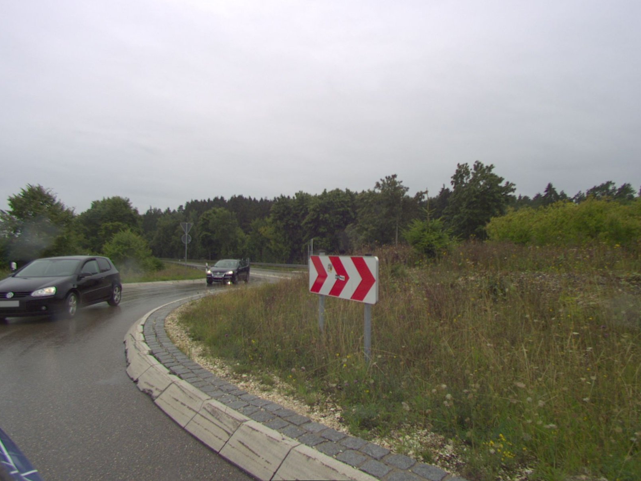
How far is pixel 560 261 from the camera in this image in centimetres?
738

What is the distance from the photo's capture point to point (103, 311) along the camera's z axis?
412 inches

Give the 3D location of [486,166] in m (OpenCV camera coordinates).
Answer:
(17.03, -7.43, 41.39)

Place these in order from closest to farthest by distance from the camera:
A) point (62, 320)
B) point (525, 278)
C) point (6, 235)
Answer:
point (525, 278) < point (62, 320) < point (6, 235)

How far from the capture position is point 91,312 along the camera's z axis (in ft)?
33.8

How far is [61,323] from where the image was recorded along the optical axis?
8.52 m

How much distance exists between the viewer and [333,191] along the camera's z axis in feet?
200

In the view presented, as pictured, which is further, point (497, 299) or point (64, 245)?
point (64, 245)

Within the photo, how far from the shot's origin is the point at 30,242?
21.5 metres

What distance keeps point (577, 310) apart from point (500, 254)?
9.07 feet

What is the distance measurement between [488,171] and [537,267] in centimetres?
3653

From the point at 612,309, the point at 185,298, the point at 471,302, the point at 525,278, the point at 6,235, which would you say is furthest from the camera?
the point at 6,235

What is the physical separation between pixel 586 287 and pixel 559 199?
5.10 meters

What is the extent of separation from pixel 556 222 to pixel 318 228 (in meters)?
48.1

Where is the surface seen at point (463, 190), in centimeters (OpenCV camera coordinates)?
(1520, -516, 4264)

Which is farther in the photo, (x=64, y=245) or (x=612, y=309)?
(x=64, y=245)

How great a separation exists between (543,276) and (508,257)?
100cm

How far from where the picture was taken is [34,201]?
881 inches

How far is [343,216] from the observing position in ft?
200

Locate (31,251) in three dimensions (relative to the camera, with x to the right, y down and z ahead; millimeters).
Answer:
(-16167, 587, 22059)

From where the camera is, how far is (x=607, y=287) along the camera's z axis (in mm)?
5827

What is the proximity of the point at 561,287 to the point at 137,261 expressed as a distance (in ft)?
111

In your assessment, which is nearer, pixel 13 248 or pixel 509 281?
pixel 509 281
